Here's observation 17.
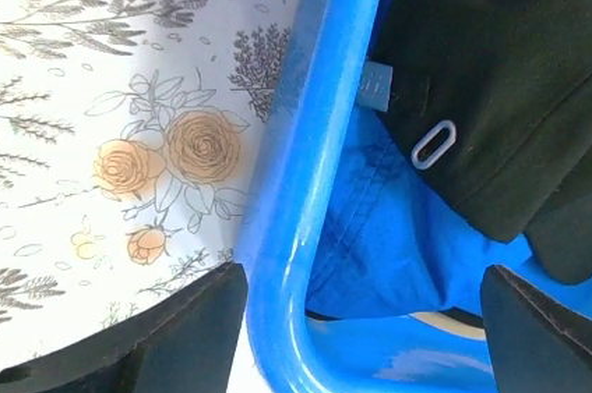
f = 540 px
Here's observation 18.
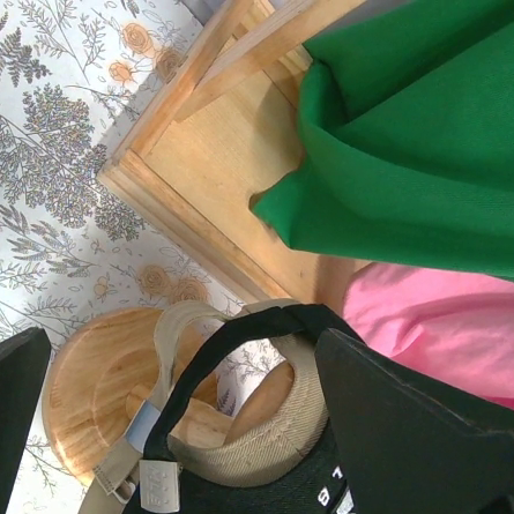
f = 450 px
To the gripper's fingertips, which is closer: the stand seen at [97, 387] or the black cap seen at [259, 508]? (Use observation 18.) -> the black cap
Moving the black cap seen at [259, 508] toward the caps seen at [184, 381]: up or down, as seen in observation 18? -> up
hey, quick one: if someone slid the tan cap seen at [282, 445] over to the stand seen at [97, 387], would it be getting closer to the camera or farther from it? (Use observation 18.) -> farther
